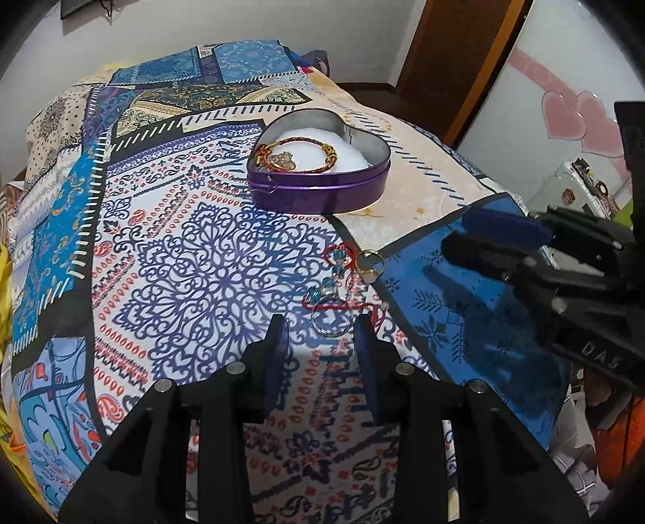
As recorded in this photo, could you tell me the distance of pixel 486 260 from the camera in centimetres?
9.6

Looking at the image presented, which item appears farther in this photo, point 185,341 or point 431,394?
point 185,341

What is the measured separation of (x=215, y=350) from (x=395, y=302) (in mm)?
101

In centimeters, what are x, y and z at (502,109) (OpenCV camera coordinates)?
(77.9, -65.7, 71.4)

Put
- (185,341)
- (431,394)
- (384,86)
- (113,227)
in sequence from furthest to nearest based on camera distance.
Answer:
(384,86) > (113,227) > (185,341) > (431,394)

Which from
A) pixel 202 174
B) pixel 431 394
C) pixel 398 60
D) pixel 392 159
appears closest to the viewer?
pixel 431 394

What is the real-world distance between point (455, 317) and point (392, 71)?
2311mm

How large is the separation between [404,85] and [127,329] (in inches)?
89.73

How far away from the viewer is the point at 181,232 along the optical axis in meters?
0.15

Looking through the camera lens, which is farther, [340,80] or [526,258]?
[340,80]

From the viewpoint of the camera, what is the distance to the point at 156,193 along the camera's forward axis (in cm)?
16.2

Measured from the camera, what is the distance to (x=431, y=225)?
0.529 feet

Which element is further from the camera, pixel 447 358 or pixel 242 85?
pixel 242 85

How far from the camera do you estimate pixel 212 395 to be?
6.3 centimetres

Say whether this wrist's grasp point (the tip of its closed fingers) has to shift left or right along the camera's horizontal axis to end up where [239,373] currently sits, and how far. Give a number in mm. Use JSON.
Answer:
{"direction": "left", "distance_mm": 28}

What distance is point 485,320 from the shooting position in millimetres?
128

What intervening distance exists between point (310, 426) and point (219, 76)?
0.68 meters

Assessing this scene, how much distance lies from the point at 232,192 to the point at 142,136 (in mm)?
137

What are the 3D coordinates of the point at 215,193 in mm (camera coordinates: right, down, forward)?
(-83, -51, 173)

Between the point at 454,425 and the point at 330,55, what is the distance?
6.276 ft

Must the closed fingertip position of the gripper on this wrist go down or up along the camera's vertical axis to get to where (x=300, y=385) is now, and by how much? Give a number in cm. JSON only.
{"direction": "down", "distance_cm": 2.6}

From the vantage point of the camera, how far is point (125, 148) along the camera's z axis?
0.17 m

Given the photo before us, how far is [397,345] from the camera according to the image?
122mm

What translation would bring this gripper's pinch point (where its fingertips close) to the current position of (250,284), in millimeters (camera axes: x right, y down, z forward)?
(-41, -21, 4)

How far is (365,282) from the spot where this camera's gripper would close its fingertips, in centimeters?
3.4

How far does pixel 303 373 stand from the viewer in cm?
11.2

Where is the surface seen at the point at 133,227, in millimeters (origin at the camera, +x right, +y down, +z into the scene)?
(-139, -24, 141)
